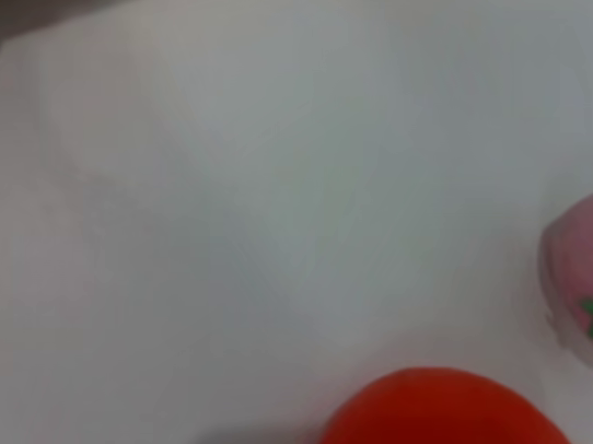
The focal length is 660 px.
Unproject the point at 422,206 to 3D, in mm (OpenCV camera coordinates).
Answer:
(47, -6, 244)

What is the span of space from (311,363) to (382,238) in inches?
2.01

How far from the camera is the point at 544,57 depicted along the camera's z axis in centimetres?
26.8

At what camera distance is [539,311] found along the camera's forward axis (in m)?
0.247

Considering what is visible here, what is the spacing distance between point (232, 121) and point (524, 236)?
11.8 cm

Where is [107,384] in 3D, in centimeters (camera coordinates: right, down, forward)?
(-5.9, 5.1, 20.9)

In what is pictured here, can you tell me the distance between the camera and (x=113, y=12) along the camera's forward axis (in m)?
0.231

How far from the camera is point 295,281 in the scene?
22.8 cm

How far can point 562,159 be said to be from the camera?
26.1 cm

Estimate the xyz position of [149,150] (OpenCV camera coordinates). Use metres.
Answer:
(-0.050, -0.024, 0.225)

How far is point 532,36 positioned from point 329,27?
0.085 m

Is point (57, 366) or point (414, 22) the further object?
point (414, 22)

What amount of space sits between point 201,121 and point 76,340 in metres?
0.083

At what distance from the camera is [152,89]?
22.9cm

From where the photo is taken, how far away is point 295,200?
0.233m

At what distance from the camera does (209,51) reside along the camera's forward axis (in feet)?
0.775

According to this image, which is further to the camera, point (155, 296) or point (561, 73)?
point (561, 73)

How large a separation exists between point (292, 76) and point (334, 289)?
7.9 centimetres

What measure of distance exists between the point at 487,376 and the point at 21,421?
155 mm

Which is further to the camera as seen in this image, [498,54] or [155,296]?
[498,54]

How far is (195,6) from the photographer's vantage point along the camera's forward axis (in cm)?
23.8
